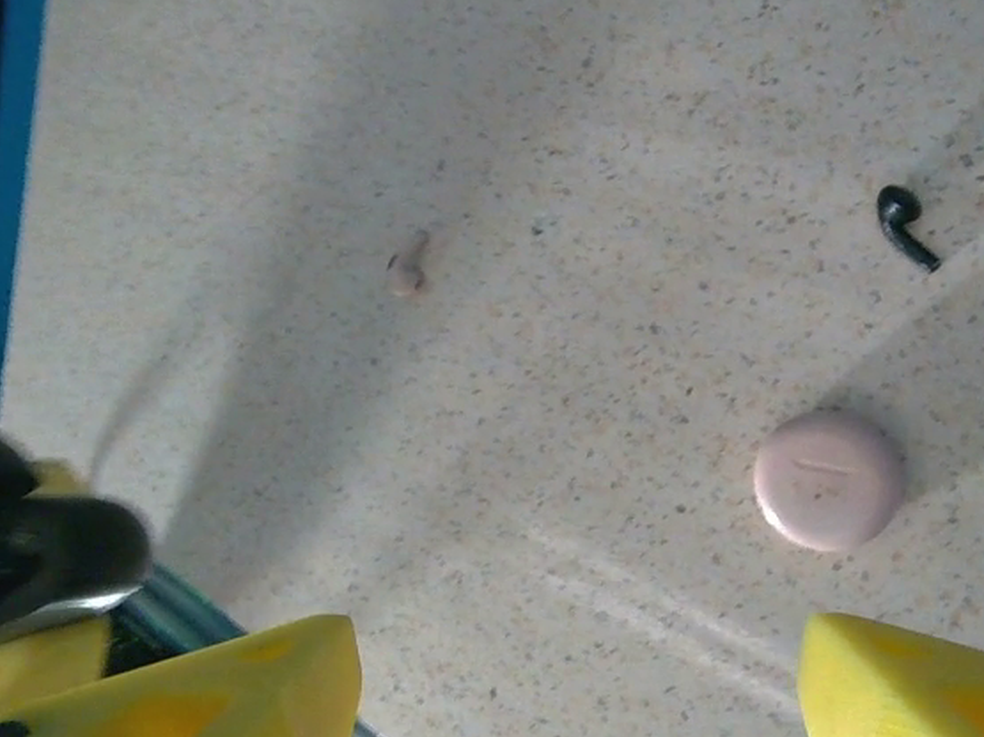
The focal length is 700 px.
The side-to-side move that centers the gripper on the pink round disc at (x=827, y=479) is 8.7 centimetres to the right.
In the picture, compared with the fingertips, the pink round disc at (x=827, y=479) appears higher.
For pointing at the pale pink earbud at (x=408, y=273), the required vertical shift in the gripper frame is down.
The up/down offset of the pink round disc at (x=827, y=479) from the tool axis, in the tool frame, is 6.0 centimetres down.
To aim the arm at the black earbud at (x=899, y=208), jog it 11.0 centimetres to the right and 2.4 centimetres up.
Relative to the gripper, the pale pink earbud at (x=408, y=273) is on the left.
